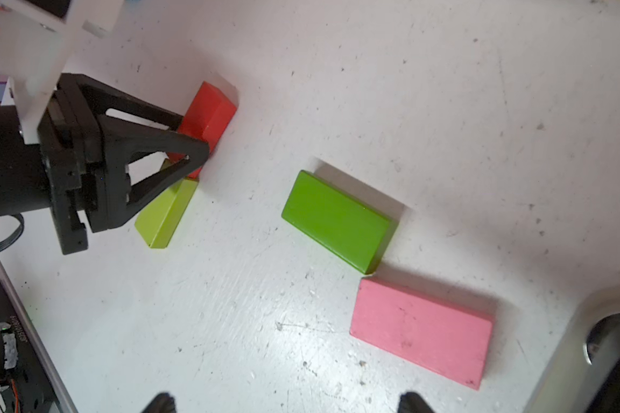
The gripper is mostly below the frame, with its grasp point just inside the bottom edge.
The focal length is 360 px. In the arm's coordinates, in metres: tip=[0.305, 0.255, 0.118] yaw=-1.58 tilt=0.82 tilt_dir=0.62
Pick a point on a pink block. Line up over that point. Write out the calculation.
Pink block: at (422, 330)
Where the gripper would land: (397, 350)
Error right in the picture ≈ 0.012 m
Error up in the picture ≈ 0.009 m
Picture right, in the arm's axes = (cos(yaw), sin(yaw)) = (cos(-1.58), sin(-1.58)) = (-0.009, -1.000)
Picture up, in the arm's axes = (-sin(yaw), cos(yaw)) = (1.000, -0.009)
Move = error right × picture right + error up × picture up = 0.012 × (-0.009, -1.000) + 0.009 × (1.000, -0.009) = (0.009, -0.012) m
New position = tip + move = (0.305, 0.255) + (0.009, -0.012) = (0.314, 0.243) m
Distance to move = √(0.009² + (-0.012)²) = 0.015 m
Lined up already (within 0.02 m)? 0.015 < 0.02, so yes
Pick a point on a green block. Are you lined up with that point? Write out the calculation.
Green block: at (335, 219)
Where the gripper would land: (397, 350)
Error right in the picture ≈ -0.031 m
Error up in the picture ≈ 0.061 m
Picture right, in the arm's axes = (cos(yaw), sin(yaw)) = (cos(-1.58), sin(-1.58)) = (-0.009, -1.000)
Picture up, in the arm's axes = (-sin(yaw), cos(yaw)) = (1.000, -0.009)
Move = error right × picture right + error up × picture up = -0.031 × (-0.009, -1.000) + 0.061 × (1.000, -0.009) = (0.061, 0.030) m
New position = tip + move = (0.305, 0.255) + (0.061, 0.030) = (0.366, 0.285) m
Distance to move = √(0.061² + 0.030²) = 0.068 m
Lined up (within 0.02 m)? 0.068 ≥ 0.02, so no
